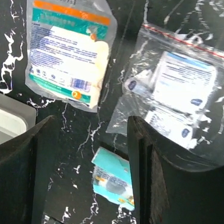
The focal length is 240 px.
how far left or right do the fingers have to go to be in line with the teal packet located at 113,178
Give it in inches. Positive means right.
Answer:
+0.8
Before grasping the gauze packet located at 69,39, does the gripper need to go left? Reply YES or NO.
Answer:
YES
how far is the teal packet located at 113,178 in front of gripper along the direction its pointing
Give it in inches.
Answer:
0.8
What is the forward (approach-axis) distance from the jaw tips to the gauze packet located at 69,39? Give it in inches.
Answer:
4.4
